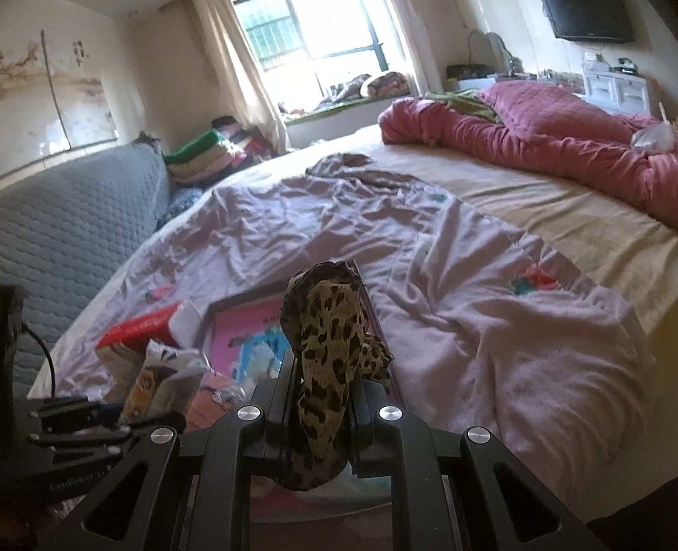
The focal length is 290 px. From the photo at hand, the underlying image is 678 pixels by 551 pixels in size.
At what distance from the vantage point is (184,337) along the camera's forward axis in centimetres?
31.7

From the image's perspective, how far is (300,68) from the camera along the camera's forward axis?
2.90m

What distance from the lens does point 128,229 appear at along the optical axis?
1.09 metres

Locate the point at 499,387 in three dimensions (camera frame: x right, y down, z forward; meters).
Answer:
(0.139, 0.094, 0.205)

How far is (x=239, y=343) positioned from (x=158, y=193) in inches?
62.27

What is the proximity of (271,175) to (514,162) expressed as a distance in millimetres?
1059

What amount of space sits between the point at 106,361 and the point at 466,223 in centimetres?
59.3

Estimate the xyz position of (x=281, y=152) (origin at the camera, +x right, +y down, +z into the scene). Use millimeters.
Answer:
(-527, -1163, 2506)

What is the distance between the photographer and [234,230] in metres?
0.70

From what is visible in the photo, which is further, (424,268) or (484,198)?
(484,198)

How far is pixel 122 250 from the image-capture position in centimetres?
100.5

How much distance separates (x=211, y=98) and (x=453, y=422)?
312.4 centimetres

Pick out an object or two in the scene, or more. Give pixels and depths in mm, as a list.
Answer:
- leopard-print cloth [328, 337]: 84 mm

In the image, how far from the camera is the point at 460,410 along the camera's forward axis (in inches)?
8.07

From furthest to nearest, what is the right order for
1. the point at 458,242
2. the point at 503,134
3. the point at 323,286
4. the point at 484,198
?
the point at 503,134 → the point at 484,198 → the point at 458,242 → the point at 323,286

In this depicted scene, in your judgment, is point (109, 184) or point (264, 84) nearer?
point (109, 184)

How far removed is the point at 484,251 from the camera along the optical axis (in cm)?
35.1

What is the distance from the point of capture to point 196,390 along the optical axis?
173 mm
